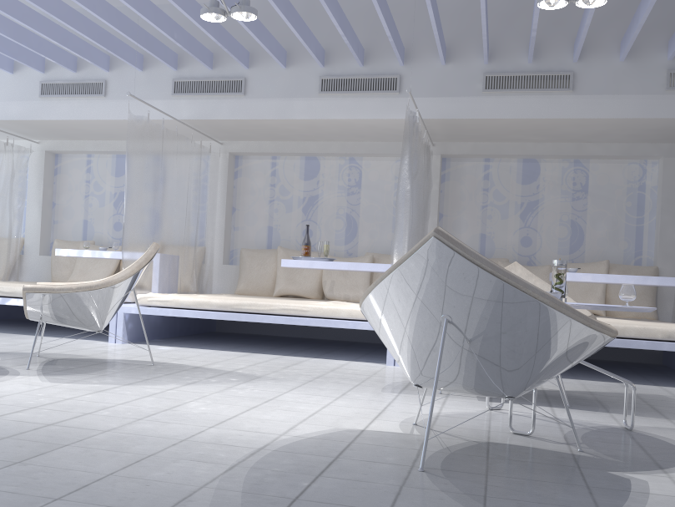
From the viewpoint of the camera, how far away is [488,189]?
7388 millimetres

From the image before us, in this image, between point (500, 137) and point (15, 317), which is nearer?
point (500, 137)

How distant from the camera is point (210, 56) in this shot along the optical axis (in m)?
6.73

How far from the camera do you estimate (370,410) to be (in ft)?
10.9

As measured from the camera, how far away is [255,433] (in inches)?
105

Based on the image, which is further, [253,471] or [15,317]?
[15,317]

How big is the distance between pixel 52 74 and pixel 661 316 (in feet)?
20.2

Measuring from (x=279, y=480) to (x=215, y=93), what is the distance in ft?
17.1

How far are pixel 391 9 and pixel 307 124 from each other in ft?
4.03

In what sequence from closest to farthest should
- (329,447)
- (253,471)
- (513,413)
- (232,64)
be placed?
(253,471) < (329,447) < (513,413) < (232,64)

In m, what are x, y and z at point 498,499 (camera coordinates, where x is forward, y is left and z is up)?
(2.02, -0.44, -0.67)

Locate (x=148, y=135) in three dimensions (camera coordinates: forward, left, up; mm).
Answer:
(6194, 1585, 988)

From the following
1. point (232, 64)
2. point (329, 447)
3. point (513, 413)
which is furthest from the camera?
point (232, 64)

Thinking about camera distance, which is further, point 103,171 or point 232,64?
point 103,171

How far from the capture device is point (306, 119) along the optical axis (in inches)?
259

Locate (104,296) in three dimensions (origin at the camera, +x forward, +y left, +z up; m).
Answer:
(4.08, 1.30, -0.24)

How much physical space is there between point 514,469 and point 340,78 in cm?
472

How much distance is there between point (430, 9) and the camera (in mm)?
5109

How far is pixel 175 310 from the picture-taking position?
565cm

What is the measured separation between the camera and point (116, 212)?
8238 mm

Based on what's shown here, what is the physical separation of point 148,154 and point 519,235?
3594 millimetres

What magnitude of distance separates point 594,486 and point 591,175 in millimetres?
5435

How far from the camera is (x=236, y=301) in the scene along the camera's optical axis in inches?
220
